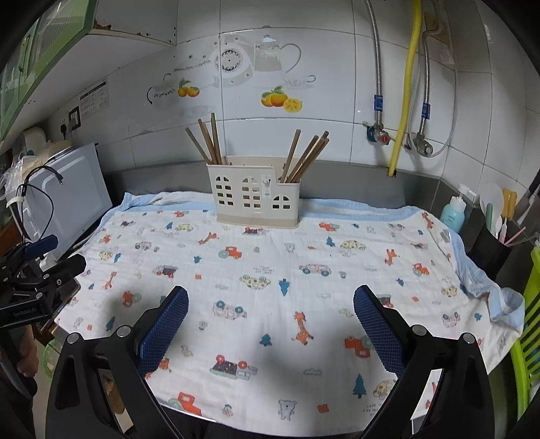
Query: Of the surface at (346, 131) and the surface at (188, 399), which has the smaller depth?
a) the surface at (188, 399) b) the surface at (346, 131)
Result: a
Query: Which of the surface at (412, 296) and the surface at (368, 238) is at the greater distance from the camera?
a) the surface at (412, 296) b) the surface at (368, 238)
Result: b
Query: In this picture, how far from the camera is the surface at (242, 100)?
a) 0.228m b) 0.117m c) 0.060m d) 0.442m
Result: d
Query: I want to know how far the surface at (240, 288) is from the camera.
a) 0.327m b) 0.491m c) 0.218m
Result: a
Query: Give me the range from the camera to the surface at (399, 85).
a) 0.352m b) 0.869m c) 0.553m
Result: a
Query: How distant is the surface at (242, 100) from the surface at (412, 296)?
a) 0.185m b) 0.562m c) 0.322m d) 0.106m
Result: b
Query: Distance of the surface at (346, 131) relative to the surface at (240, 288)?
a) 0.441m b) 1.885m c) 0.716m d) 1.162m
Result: a
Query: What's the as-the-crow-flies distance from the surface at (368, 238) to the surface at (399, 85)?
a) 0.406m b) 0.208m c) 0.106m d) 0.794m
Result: a
